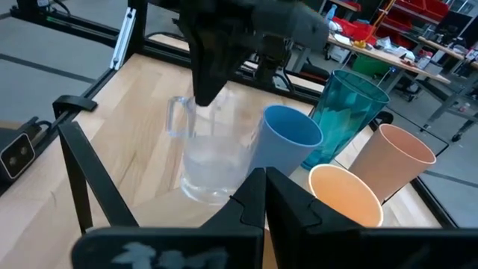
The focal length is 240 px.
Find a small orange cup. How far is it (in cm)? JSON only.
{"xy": [337, 187], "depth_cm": 29.1}
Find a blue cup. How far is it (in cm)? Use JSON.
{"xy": [289, 124], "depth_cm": 33.7}
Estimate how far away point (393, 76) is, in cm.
284.2
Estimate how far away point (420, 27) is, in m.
4.10
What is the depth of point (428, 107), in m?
4.07
